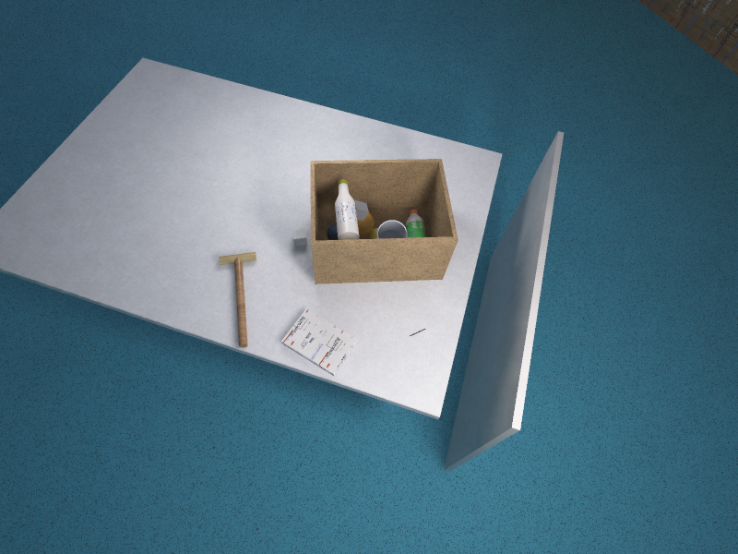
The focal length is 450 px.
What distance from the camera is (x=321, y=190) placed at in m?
1.452

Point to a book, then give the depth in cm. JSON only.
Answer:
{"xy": [319, 342], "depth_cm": 128.1}

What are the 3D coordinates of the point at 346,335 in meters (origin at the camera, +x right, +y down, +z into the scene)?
(-0.065, 0.168, 1.295)

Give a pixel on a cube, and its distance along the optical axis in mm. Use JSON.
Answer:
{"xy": [299, 236], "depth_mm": 1427}

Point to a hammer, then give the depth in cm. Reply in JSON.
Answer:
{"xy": [240, 291], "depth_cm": 134.0}

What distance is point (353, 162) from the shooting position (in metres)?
1.357

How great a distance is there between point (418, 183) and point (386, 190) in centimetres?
10.7

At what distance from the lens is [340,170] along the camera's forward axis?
1.377 m

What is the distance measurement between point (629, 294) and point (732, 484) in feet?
2.834

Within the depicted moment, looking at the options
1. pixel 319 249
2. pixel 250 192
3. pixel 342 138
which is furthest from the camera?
pixel 342 138

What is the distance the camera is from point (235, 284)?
4.449ft

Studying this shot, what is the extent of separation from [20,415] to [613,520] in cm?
233.5

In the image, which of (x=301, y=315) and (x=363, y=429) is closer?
(x=301, y=315)

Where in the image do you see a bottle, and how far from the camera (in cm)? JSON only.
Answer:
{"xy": [346, 213], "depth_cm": 127.8}

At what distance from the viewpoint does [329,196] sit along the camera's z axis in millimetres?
1479

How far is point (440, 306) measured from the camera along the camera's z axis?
54.29 inches

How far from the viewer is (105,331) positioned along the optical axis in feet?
6.469

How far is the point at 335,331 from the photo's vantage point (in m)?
1.301

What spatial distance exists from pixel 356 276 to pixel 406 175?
356 millimetres

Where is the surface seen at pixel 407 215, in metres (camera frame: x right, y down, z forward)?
(0.131, -0.209, 1.540)

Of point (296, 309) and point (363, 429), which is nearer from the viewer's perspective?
point (296, 309)
